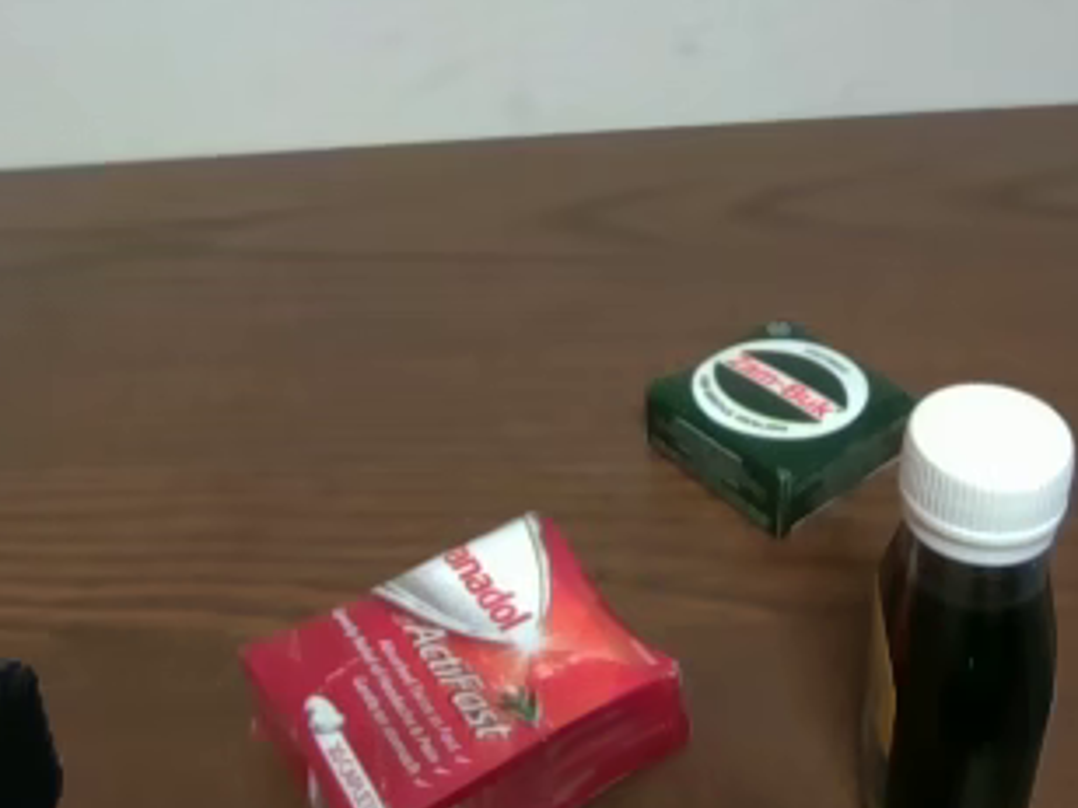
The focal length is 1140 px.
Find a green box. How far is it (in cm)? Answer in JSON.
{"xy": [775, 417], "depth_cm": 35.7}
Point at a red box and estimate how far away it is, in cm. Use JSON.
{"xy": [463, 697], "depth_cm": 26.3}
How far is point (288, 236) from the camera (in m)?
0.56
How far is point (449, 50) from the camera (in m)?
0.61
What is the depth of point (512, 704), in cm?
26.0
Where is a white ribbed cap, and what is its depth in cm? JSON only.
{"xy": [985, 442], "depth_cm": 20.7}
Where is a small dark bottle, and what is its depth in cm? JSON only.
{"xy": [960, 669], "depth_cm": 21.8}
